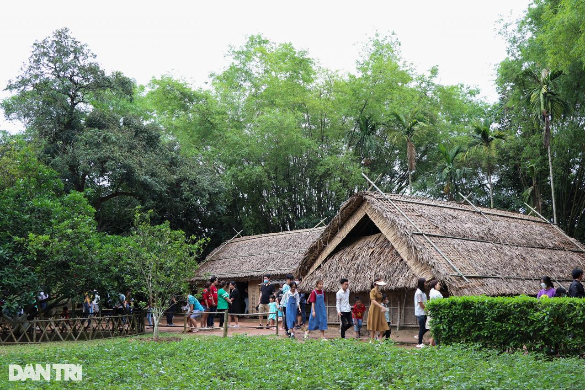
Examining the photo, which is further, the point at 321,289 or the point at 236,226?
the point at 236,226

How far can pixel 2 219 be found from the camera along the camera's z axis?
42.8ft

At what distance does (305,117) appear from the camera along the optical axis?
28906mm

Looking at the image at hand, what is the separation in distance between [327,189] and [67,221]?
1642 centimetres

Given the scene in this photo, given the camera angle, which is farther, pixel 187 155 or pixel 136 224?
pixel 187 155

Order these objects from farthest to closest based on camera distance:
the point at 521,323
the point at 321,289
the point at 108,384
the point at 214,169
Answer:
the point at 214,169, the point at 321,289, the point at 521,323, the point at 108,384

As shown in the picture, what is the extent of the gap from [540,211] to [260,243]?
1386cm

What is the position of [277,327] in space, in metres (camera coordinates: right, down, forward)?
(-0.40, 3.57, 13.84)

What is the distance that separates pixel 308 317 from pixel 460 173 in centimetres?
1234

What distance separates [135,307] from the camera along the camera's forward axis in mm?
19312

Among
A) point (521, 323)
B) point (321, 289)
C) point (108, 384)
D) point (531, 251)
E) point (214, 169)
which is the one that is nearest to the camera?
point (108, 384)

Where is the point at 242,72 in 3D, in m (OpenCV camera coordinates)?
(-3.11, -7.68, 32.12)

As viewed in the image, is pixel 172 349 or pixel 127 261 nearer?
pixel 172 349

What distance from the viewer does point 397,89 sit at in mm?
28141

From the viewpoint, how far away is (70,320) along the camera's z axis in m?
13.0

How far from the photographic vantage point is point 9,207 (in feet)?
43.8

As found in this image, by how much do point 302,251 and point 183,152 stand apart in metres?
10.6

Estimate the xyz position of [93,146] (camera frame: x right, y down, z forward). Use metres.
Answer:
(-8.41, -2.03, 21.70)

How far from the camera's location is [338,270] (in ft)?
49.8

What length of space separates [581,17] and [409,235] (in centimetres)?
726

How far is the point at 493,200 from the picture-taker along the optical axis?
96.6 feet

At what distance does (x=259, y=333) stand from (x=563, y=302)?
29.0 ft

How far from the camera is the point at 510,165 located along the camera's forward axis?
27.8m
